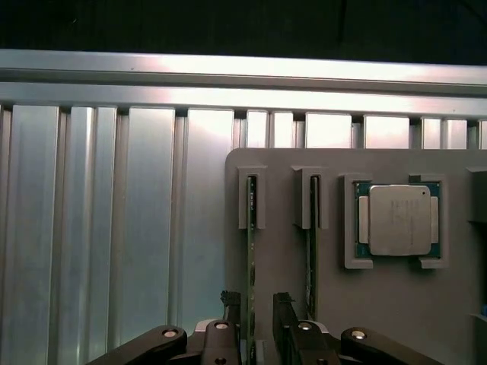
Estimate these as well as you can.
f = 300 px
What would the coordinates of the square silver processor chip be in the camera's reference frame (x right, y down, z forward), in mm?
94, 14, 179

